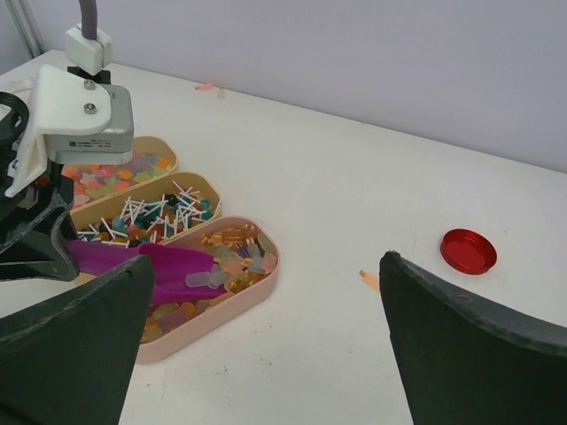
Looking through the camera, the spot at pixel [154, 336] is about 35.5 cm away.
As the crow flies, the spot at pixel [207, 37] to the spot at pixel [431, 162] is 44.6 cm.
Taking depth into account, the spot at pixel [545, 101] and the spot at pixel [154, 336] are 60.4 cm apart.
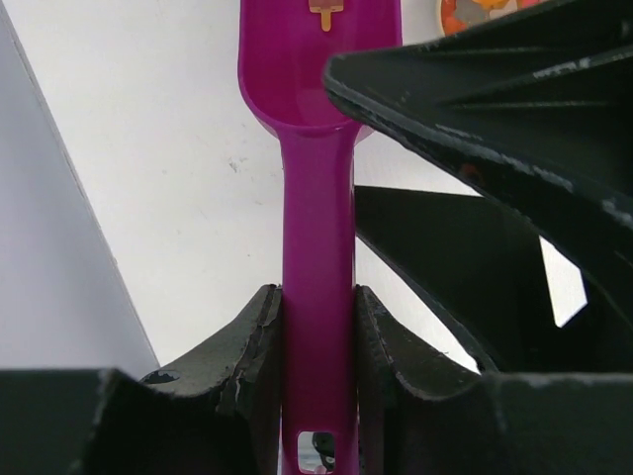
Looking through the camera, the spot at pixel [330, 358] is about 11.9 cm away.
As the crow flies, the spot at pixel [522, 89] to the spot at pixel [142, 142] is 36.1 cm.
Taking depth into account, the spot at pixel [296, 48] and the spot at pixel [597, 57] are 9.4 cm apart.
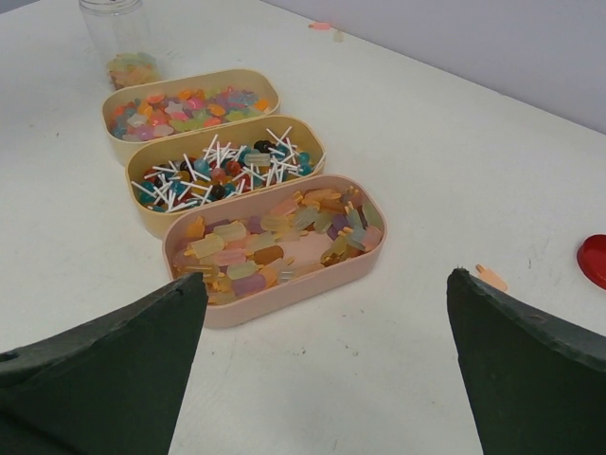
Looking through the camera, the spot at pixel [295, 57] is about 61.6 cm away.
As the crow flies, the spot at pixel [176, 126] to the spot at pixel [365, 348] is 30.6 cm.
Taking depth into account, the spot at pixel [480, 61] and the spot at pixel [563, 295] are 36.5 cm apart.
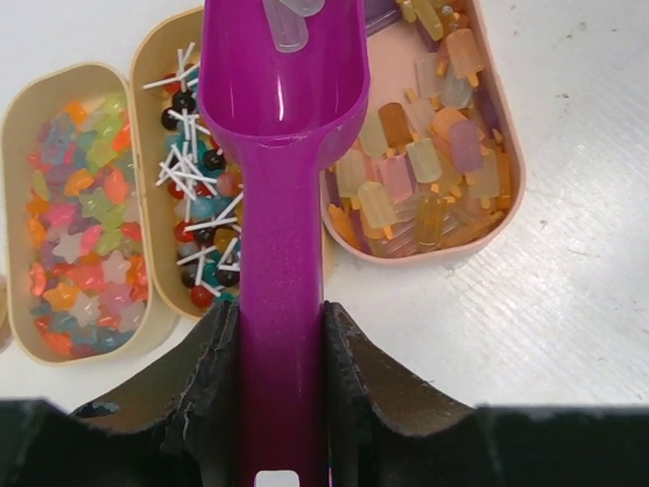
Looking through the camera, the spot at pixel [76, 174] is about 32.7 cm away.
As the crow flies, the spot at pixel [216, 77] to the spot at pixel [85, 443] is 15.7 cm.
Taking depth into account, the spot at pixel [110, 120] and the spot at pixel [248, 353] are 27.1 cm apart.
